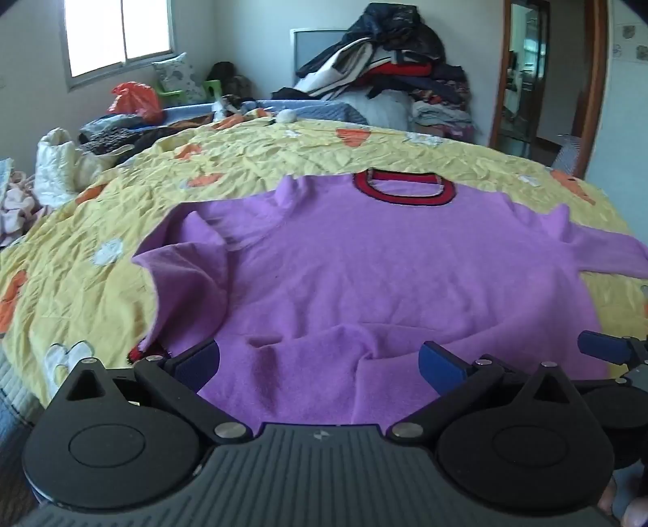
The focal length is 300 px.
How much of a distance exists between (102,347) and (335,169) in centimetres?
49.1

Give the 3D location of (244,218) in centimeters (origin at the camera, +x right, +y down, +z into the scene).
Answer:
(-11.1, -8.0, 43.0)

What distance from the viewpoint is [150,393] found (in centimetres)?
7.5

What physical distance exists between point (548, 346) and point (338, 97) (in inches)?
82.08

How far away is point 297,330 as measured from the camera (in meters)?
0.277

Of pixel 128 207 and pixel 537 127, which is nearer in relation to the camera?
pixel 128 207

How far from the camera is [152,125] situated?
1220 millimetres

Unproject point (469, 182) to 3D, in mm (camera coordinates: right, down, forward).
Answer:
(289, -174, 516)

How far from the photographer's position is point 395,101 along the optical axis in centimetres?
177.3

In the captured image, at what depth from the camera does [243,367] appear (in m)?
0.232

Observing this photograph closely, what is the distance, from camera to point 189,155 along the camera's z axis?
64.2 centimetres

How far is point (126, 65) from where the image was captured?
5.318ft

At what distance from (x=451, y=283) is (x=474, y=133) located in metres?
2.298

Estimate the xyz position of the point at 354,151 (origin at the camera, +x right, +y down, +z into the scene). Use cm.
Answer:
(7.7, -26.7, 63.0)

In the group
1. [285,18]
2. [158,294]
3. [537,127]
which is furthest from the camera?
[537,127]

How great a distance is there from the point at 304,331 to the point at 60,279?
1.325ft

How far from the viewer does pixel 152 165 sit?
2.059ft

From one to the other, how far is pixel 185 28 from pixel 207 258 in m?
2.991

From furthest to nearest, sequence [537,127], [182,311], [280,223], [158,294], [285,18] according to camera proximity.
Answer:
[537,127] → [285,18] → [280,223] → [182,311] → [158,294]

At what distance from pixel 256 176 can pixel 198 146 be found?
284mm

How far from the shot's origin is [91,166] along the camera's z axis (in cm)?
63.1

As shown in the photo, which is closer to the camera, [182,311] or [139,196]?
[182,311]

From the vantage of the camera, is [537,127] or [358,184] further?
[537,127]
